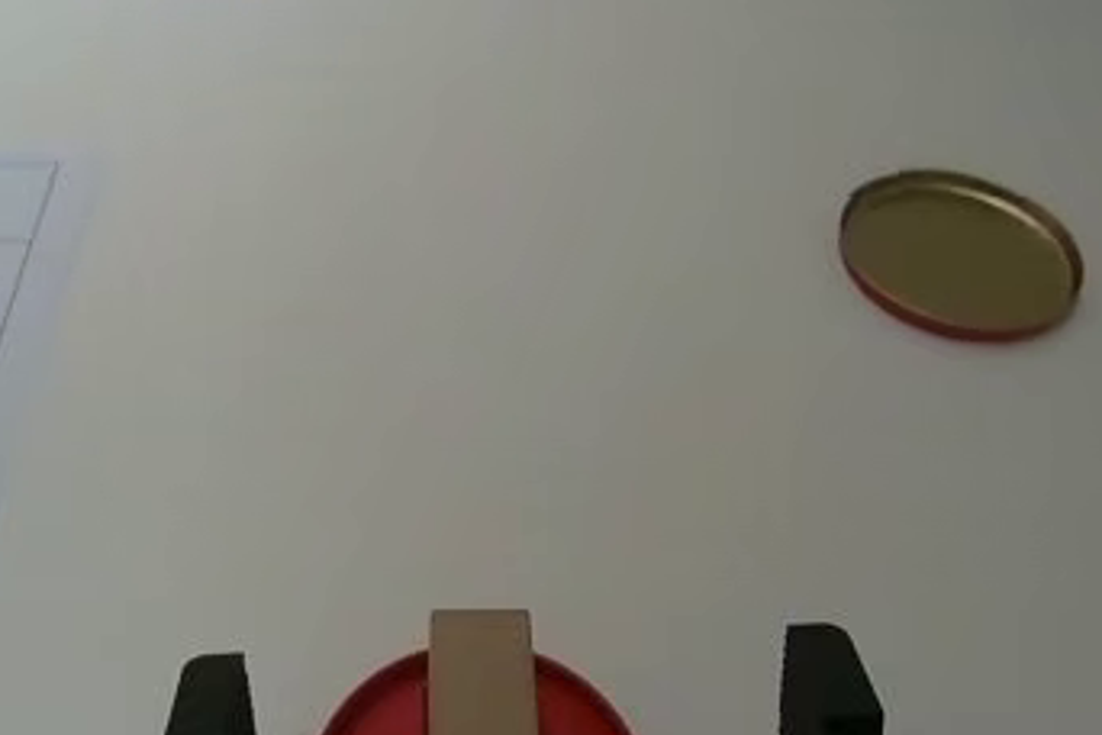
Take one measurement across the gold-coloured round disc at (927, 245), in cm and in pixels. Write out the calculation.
Real size: about 6.6 cm
Edges: (842, 217), (1077, 296)
Size in the image = sqrt((1077 - 842)^2 + (296 - 217)^2) = 248 px
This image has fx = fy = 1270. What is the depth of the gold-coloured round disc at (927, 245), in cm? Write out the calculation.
Depth = focal length * real size / size in the image = 1270 * 6.6 / 248 = 33.8 cm
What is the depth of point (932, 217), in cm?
36.3
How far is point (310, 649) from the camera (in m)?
0.267
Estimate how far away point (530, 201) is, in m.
0.366
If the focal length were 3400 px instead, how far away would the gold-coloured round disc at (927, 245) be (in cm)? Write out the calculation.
Depth = focal length * real size / size in the image = 3400 * 6.6 / 248 = 90.5 cm
